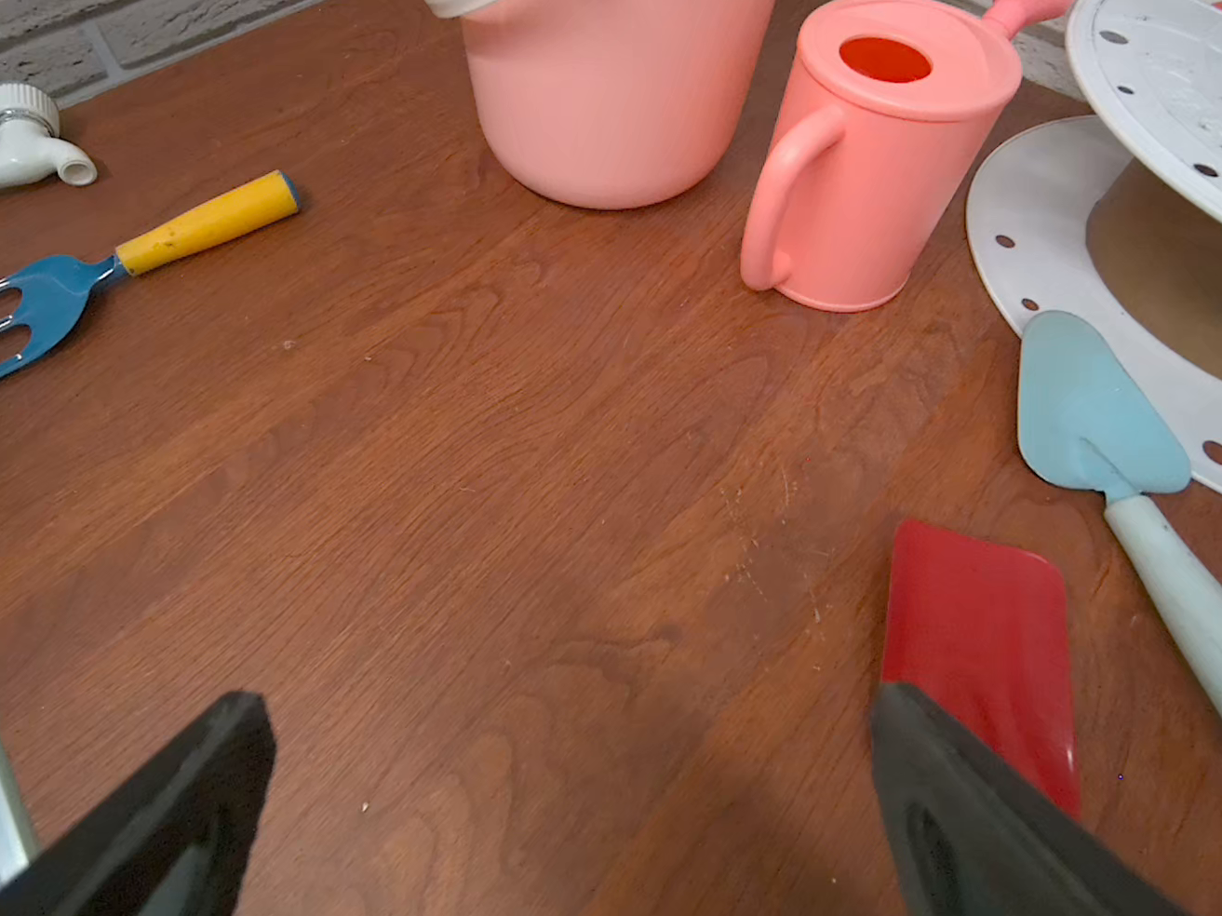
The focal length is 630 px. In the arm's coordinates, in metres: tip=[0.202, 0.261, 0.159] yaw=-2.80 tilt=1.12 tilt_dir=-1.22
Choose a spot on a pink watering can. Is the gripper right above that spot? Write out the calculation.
Pink watering can: pixel (909, 73)
Where the gripper would land: (580, 815)
Error right in the image ≈ 0.151 m
Error up in the image ≈ 0.260 m
Image right, in the arm's axes = (cos(yaw), sin(yaw)) = (cos(-2.80), sin(-2.80)) = (-0.942, -0.335)
Image up, in the arm's axes = (-sin(yaw), cos(yaw)) = (0.335, -0.942)
Move = error right · image right + error up · image up = 0.151 · (-0.942, -0.335) + 0.260 · (0.335, -0.942) = (-0.055, -0.296) m
New position = tip + move = (0.202, 0.261) + (-0.055, -0.296) = (0.147, -0.035) m
Distance to move = √((-0.055)² + (-0.296)²) = 0.301 m
Lined up (within 0.02 m)? 0.301 ≥ 0.02, so no
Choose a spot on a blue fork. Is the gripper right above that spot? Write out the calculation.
Blue fork: pixel (53, 282)
Where the gripper would land: (580, 815)
Error right in the image ≈ -0.298 m
Error up in the image ≈ 0.229 m
Image right, in the arm's axes = (cos(yaw), sin(yaw)) = (cos(-2.80), sin(-2.80)) = (-0.942, -0.335)
Image up, in the arm's axes = (-sin(yaw), cos(yaw)) = (0.335, -0.942)
Move = error right · image right + error up · image up = -0.298 · (-0.942, -0.335) + 0.229 · (0.335, -0.942) = (0.357, -0.116) m
New position = tip + move = (0.202, 0.261) + (0.357, -0.116) = (0.559, 0.145) m
Distance to move = √(0.357² + (-0.116)²) = 0.375 m
Lined up (within 0.02 m)? 0.375 ≥ 0.02, so no
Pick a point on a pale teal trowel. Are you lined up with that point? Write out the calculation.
Pale teal trowel: pixel (1095, 437)
Where the gripper would land: (580, 815)
Error right in the image ≈ 0.240 m
Error up in the image ≈ 0.139 m
Image right, in the arm's axes = (cos(yaw), sin(yaw)) = (cos(-2.80), sin(-2.80)) = (-0.942, -0.335)
Image up, in the arm's axes = (-sin(yaw), cos(yaw)) = (0.335, -0.942)
Move = error right · image right + error up · image up = 0.240 · (-0.942, -0.335) + 0.139 · (0.335, -0.942) = (-0.180, -0.211) m
New position = tip + move = (0.202, 0.261) + (-0.180, -0.211) = (0.022, 0.050) m
Distance to move = √((-0.180)² + (-0.211)²) = 0.277 m
Lined up (within 0.02 m)? 0.277 ≥ 0.02, so no
